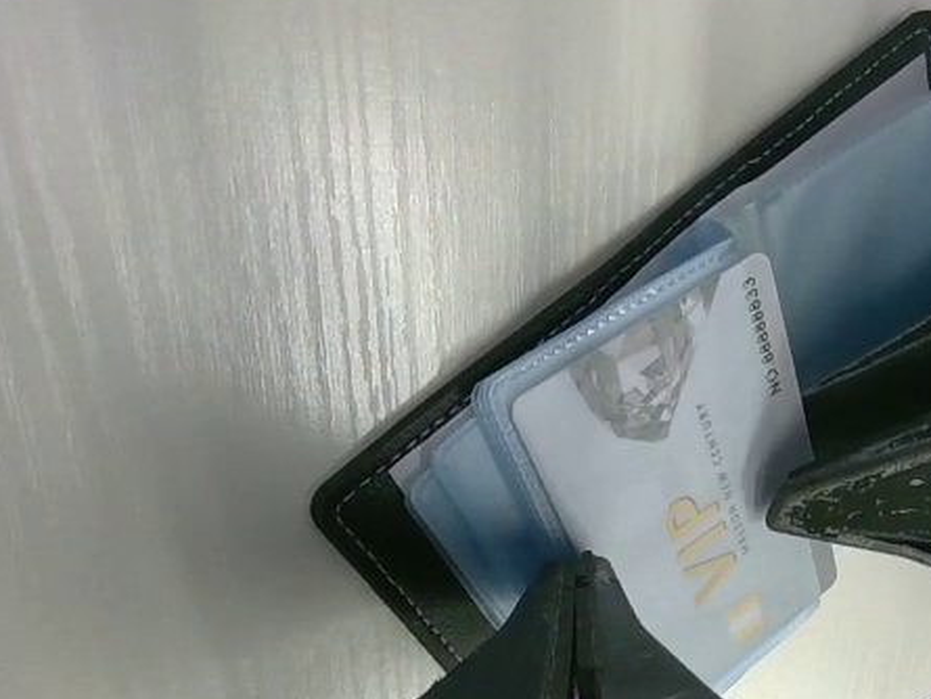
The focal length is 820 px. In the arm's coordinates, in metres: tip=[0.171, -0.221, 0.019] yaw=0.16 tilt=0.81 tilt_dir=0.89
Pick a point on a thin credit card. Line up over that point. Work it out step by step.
Thin credit card: at (660, 430)
Where the gripper would land: (545, 558)
Error right in the picture ~ 0.017 m
Error up in the picture ~ 0.025 m
Picture right, in the arm's axes = (cos(yaw), sin(yaw)) = (cos(0.16), sin(0.16)) = (0.987, 0.159)
Picture up, in the arm's axes = (-sin(yaw), cos(yaw)) = (-0.159, 0.987)
Move = error right * picture right + error up * picture up = 0.017 * (0.987, 0.159) + 0.025 * (-0.159, 0.987) = (0.013, 0.027) m
Goal = tip + move = (0.171, -0.221) + (0.013, 0.027) = (0.184, -0.194) m
Distance to move = sqrt(0.013**2 + 0.027**2) = 0.030 m
Already lined up (within 0.02 m)? 0.030 >= 0.02, so no
